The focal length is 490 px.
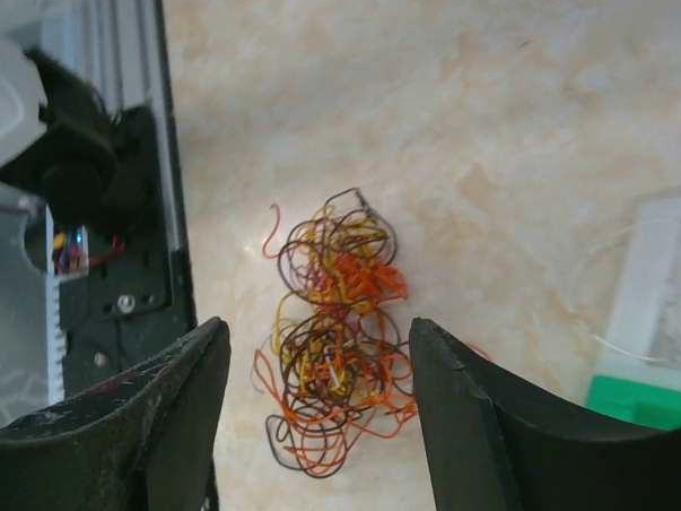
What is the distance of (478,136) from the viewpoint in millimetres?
395

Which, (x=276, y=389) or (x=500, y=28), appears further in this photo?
(x=500, y=28)

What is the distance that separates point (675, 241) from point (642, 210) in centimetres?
3.0

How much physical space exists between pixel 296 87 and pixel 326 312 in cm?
21.4

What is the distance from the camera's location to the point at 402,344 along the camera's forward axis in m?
0.359

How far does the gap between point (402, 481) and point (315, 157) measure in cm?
26.1

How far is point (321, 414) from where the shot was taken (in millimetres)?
350

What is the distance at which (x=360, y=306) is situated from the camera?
35.0 centimetres

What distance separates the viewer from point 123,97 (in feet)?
1.551

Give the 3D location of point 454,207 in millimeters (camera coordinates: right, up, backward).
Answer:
(89, 37, -382)

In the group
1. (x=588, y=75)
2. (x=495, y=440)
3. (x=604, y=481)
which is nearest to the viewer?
(x=604, y=481)

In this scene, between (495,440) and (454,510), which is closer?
(495,440)

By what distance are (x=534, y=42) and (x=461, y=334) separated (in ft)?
0.825

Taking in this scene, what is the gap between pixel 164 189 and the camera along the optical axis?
432 mm

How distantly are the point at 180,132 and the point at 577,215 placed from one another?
347mm

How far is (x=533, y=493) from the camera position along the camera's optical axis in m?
0.062

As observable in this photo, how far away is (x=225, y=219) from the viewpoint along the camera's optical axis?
418mm

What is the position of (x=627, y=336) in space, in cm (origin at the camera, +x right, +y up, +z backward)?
(17.6, -5.0, -29.9)

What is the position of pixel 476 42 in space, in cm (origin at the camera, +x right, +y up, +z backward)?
(11.6, 18.2, -41.9)

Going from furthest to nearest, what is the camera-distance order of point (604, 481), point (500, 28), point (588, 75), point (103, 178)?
point (500, 28) → point (588, 75) → point (103, 178) → point (604, 481)

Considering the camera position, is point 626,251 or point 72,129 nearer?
point 72,129

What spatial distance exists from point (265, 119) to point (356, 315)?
20.2 cm

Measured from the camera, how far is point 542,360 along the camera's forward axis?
0.340m
